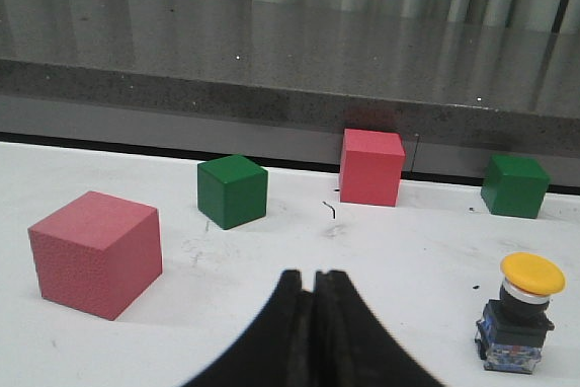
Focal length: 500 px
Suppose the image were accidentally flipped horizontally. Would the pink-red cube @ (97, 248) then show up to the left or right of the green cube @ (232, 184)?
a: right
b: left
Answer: a
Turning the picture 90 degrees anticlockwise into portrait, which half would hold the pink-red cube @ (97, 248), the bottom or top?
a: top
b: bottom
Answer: b
